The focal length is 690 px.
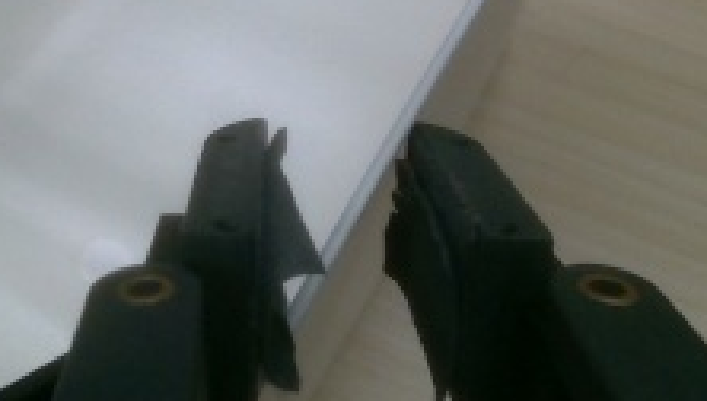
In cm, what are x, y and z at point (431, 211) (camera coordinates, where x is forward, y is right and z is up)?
(8.8, 0.9, -0.1)

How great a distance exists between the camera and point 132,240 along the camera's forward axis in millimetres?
238

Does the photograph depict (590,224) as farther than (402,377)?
Yes

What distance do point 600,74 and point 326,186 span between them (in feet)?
0.389

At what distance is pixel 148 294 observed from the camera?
2.73 inches

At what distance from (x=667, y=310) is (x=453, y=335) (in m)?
0.021

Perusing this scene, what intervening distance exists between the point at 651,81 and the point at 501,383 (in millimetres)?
232

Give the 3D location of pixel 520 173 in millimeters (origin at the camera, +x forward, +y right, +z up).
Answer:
(262, 60, 11)

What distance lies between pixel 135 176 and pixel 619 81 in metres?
0.189

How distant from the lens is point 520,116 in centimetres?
27.1

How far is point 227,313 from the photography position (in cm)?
7.6

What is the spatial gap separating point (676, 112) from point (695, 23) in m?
0.044

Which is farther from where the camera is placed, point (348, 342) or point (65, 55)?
point (65, 55)

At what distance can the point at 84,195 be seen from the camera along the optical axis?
9.58 inches

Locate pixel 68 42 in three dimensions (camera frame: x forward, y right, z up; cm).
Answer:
(26.6, -11.6, 6.4)

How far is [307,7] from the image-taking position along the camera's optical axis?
277 mm

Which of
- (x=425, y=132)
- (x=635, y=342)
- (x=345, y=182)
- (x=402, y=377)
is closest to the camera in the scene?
(x=635, y=342)

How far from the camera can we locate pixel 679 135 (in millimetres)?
272

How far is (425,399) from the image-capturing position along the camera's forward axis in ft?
0.750

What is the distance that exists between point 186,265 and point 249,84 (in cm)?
19.7

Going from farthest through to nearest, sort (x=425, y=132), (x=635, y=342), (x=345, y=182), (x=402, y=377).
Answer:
(x=345, y=182) → (x=402, y=377) → (x=425, y=132) → (x=635, y=342)

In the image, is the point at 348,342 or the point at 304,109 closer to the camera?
the point at 348,342

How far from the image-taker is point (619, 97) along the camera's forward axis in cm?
27.6
